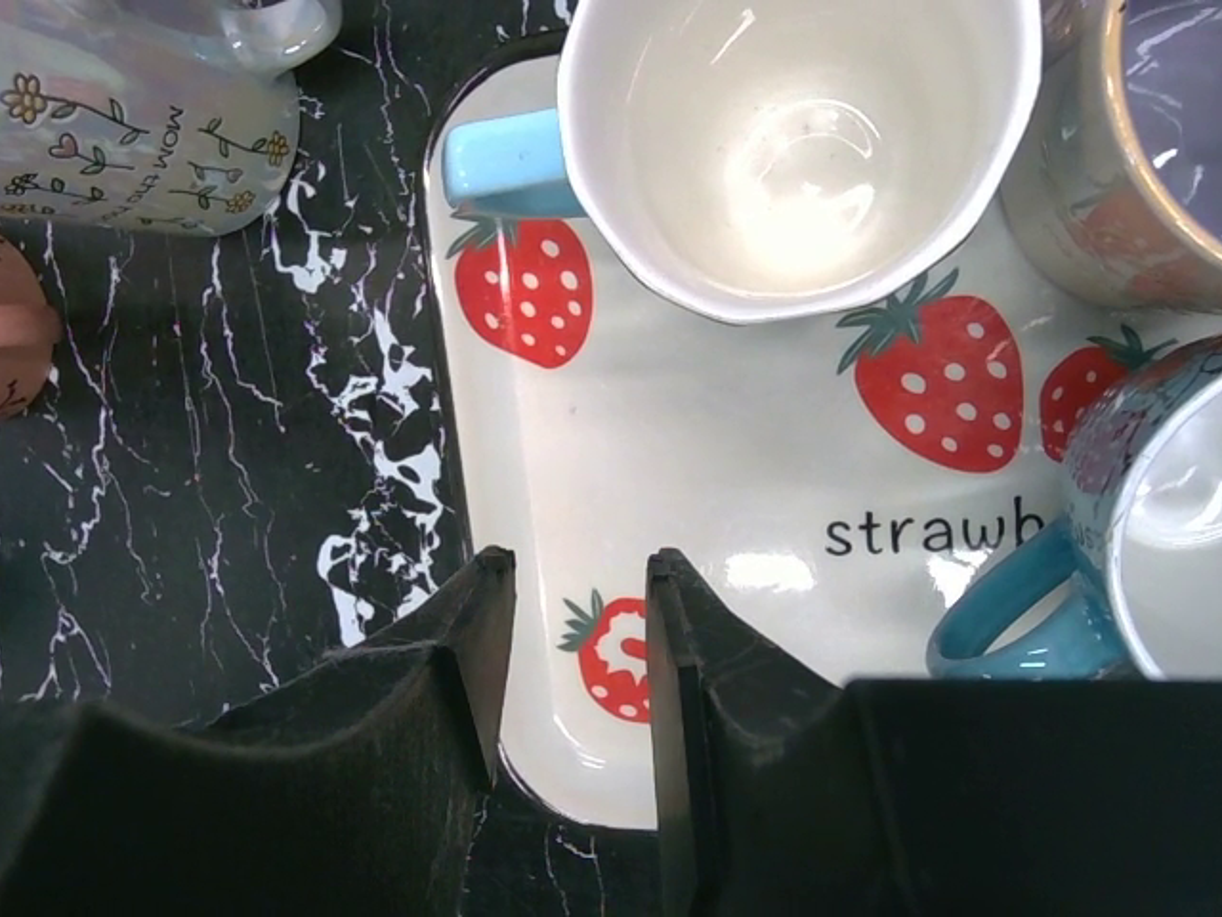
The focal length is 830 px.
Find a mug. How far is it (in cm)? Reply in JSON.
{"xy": [776, 138], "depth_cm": 24.4}
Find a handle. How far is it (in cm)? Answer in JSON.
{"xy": [506, 182], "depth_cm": 16.9}
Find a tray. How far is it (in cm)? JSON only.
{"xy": [665, 428], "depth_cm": 27.4}
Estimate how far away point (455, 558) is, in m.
0.308
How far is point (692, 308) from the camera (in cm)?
15.1
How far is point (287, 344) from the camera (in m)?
0.311
